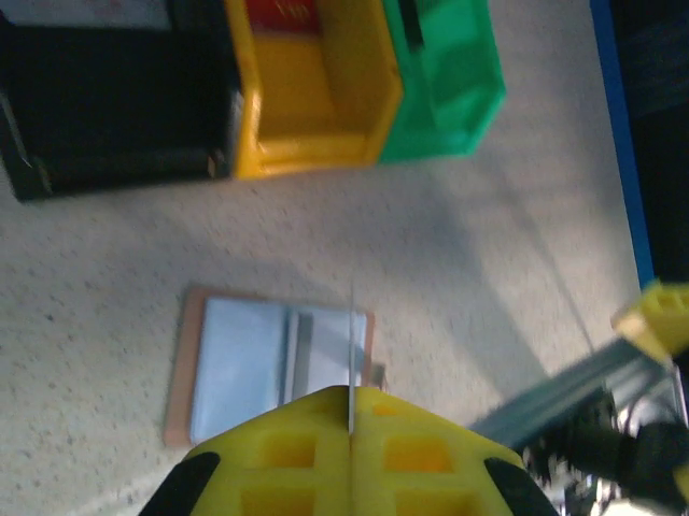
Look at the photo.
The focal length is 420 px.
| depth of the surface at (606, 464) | 44.0 centimeters |
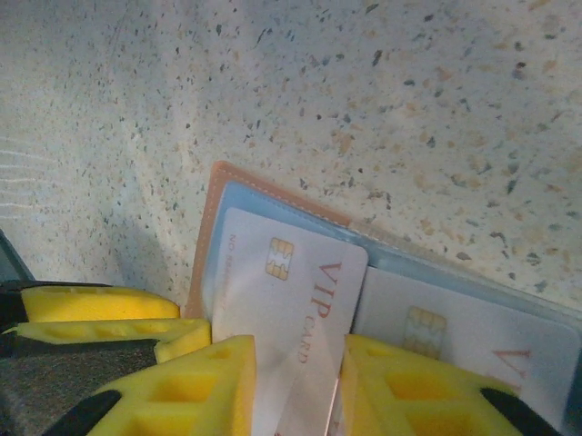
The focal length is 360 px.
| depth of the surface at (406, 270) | 8.6 centimeters |
